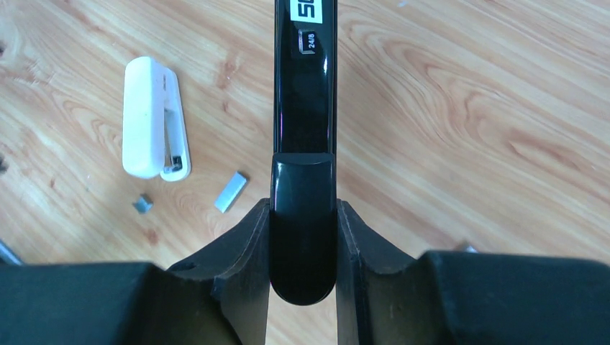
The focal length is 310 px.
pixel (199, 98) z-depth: 287mm
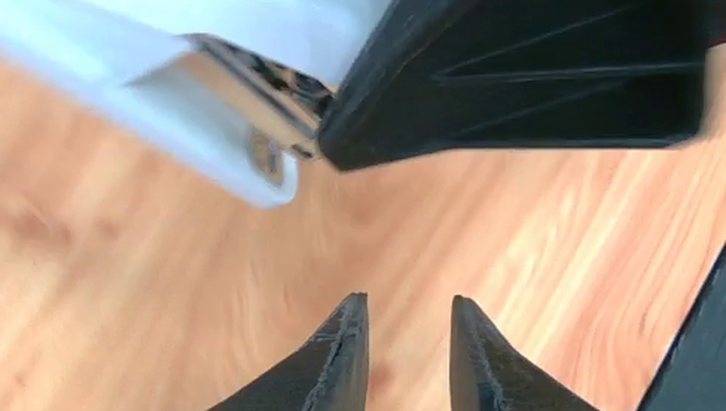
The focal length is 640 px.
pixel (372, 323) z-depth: 301mm
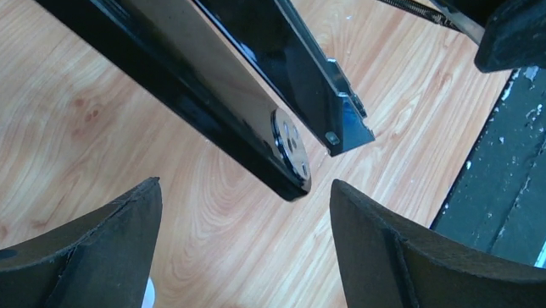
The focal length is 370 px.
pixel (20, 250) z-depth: 73mm
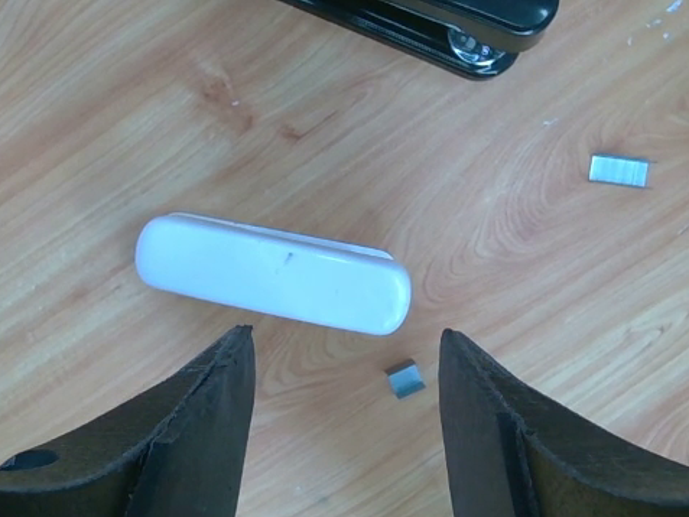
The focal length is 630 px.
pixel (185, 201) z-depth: 269mm
